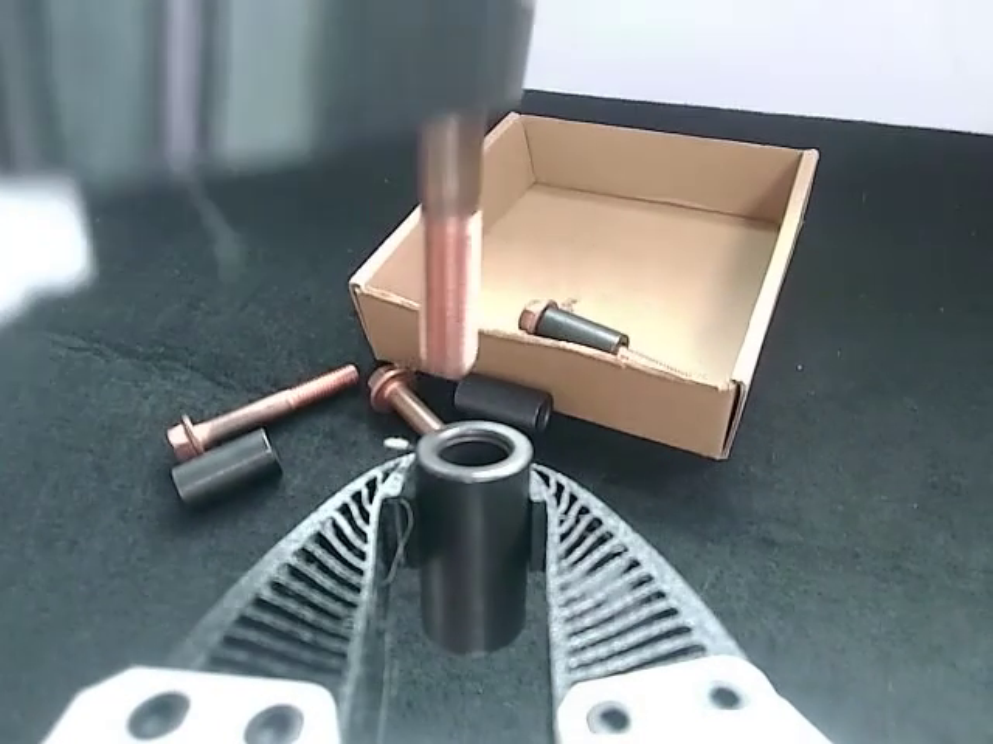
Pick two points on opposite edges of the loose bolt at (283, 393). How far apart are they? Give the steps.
Actual span ≈ 7.8 cm
Opposite edges: (171, 444), (351, 364)
Span in pixels = √((351 - 171)² + (444 - 364)²) = 197 px
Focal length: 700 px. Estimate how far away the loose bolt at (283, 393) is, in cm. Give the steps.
Depth = focal length · actual span / span in pixels = 700 · 7.8 / 197 = 27.7 cm
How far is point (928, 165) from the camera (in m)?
0.403
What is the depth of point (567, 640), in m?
0.089
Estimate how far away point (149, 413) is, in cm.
32.6
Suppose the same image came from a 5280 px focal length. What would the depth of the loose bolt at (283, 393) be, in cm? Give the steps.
Depth = focal length · actual span / span in pixels = 5280 · 7.8 / 197 = 209.1 cm
